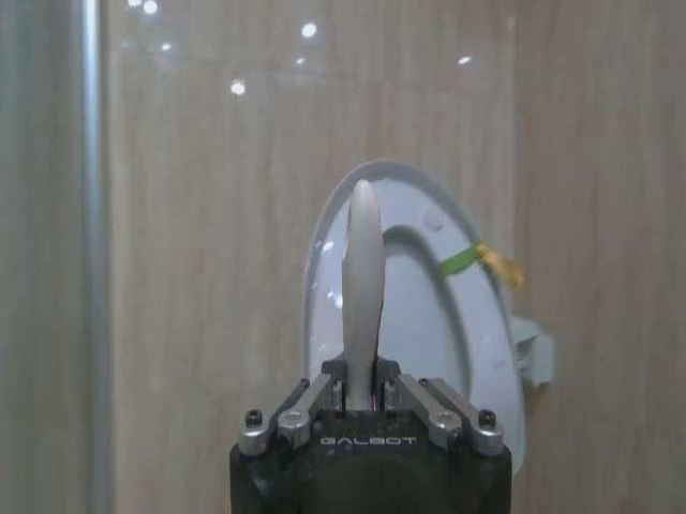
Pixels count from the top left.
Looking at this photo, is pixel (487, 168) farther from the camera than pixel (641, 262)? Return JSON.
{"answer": true}
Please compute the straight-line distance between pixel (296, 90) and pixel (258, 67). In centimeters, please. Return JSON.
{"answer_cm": 10.1}
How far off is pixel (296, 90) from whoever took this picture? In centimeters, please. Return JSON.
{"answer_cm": 90.4}
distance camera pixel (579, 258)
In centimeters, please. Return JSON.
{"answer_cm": 84.1}
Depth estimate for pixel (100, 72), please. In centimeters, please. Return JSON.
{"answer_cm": 78.4}
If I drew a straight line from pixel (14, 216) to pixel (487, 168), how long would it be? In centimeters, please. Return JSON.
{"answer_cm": 111.7}
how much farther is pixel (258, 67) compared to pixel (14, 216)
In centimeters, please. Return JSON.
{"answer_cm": 24.0}
